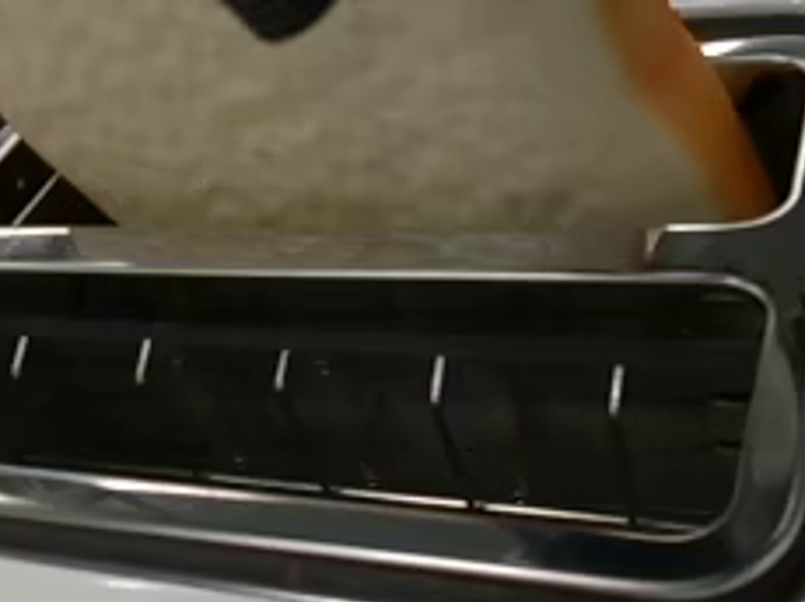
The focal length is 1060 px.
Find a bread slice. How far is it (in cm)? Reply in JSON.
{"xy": [365, 120], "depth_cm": 13.6}
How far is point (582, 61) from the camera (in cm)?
12.4
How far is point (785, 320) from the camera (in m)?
0.116
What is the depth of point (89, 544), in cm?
11.9
